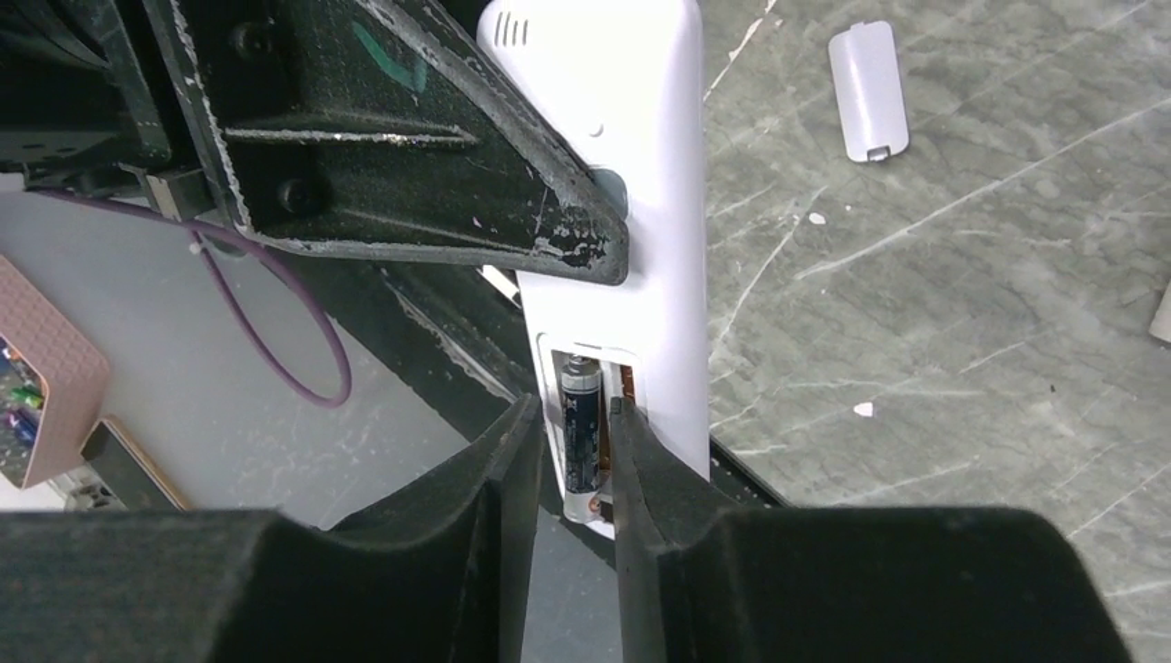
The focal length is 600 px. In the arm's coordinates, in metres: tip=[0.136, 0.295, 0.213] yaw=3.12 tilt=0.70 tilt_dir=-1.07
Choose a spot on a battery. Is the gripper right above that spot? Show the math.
Battery: at (579, 435)
Going straight down, the gripper lands at: (573, 403)
Gap right in the picture: about 0.002 m
Gap up in the picture: about -0.007 m
Picture right, in the arm's axes = (cos(yaw), sin(yaw)) = (cos(3.12), sin(3.12)) = (-1.000, 0.022)
Picture up, in the arm's axes = (-sin(yaw), cos(yaw)) = (-0.022, -1.000)
Move = gap right * picture right + gap up * picture up = 0.002 * (-1.000, 0.022) + (-0.007) * (-0.022, -1.000) = (-0.002, 0.007) m
New position = tip + move = (0.136, 0.295) + (-0.002, 0.007) = (0.134, 0.302) m
Length of the move = sqrt((-0.002)^2 + 0.007^2) = 0.007 m
Lined up (within 0.02 m)? 0.007 < 0.02, so yes
